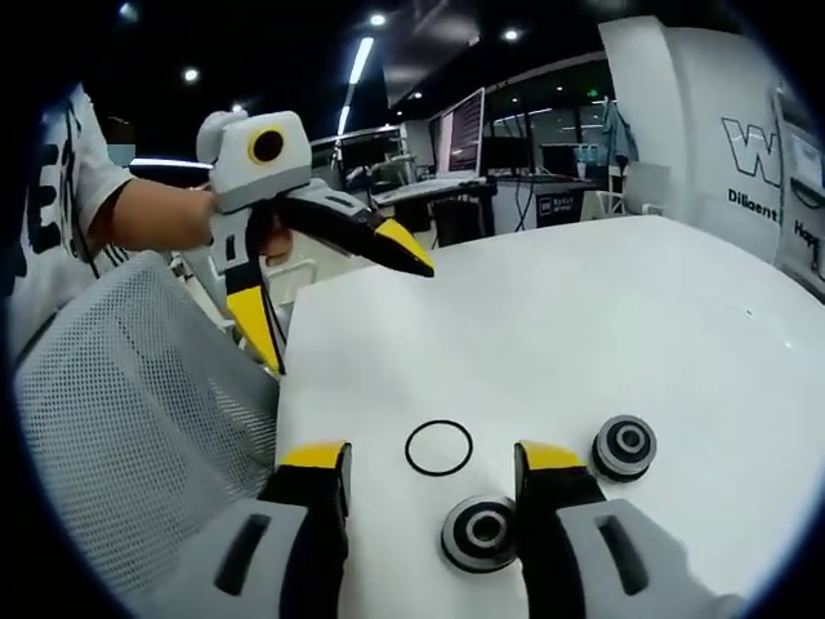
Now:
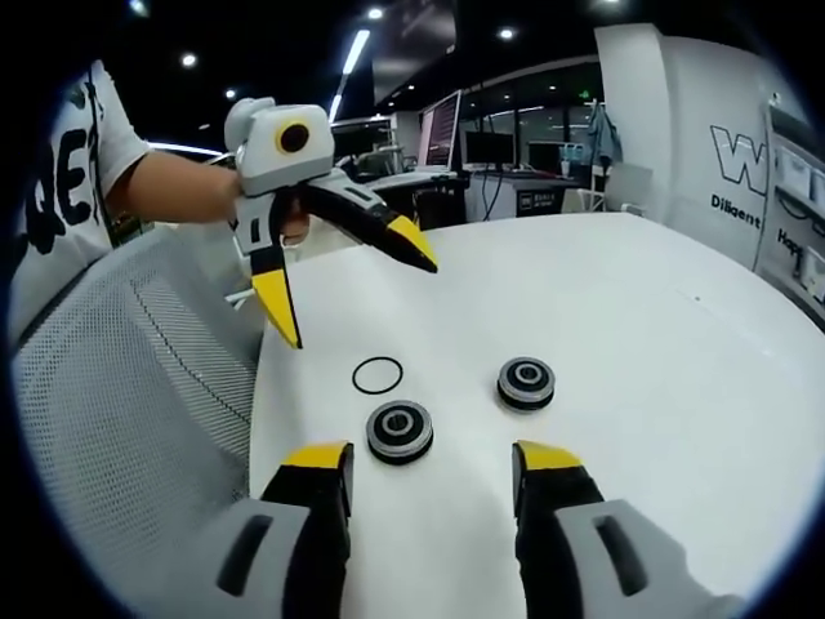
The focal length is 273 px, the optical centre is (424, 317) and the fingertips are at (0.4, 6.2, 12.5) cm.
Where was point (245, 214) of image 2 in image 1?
[220, 231]
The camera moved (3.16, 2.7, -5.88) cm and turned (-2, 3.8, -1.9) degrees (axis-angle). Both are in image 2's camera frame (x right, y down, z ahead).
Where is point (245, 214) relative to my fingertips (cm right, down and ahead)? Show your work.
In image 1: (220, 231)
Lens distortion: too large to triangulate
Estimated depth: about 15.7 cm
Right of the camera: about -13.0 cm
Down from the camera: about -7.4 cm
Offset = (right, down, depth) - fingertips = (-13.0, -7.4, 15.7) - (0.4, 6.2, 12.5) = (-13.4, -13.6, 3.2) cm
Between the fingers? no
